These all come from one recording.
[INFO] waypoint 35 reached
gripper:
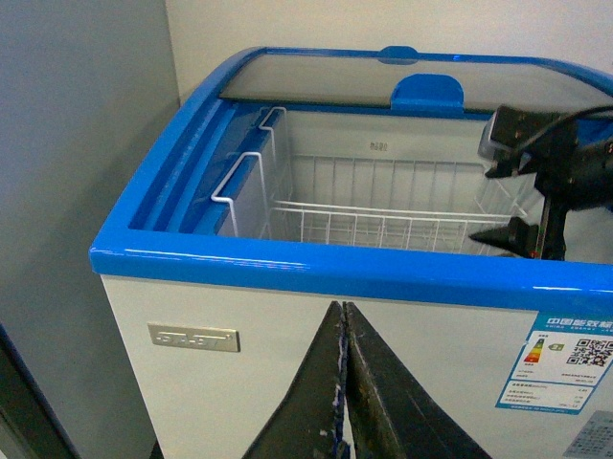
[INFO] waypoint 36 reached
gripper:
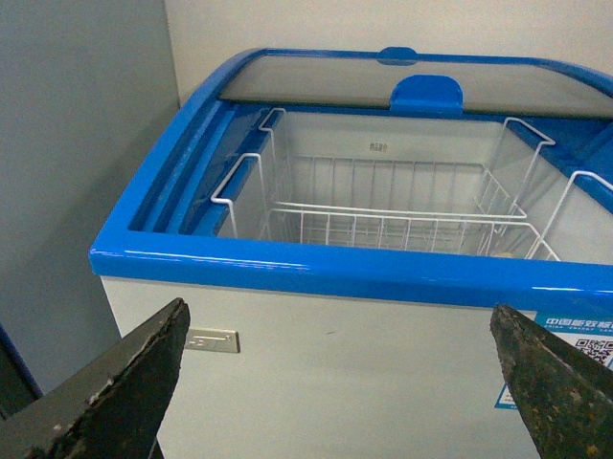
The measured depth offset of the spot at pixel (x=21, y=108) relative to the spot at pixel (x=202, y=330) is 10.1cm.
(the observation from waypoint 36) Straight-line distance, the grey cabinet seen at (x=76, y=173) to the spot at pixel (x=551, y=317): 52.9cm.
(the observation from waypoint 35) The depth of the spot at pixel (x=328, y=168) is 76.5cm.
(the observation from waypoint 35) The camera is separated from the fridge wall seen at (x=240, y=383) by 32.3cm.
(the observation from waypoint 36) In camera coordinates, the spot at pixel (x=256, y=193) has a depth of 48.6cm.
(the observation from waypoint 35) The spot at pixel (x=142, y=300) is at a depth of 28.3cm.
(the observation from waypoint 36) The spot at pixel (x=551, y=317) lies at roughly 25.8cm from the camera.
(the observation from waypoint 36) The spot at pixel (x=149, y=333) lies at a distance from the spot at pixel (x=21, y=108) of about 43.8cm.
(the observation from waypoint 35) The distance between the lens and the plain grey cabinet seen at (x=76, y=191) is 48.6cm.
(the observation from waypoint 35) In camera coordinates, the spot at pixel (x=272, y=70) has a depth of 56.2cm.
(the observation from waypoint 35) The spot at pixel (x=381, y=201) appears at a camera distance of 79.6cm.
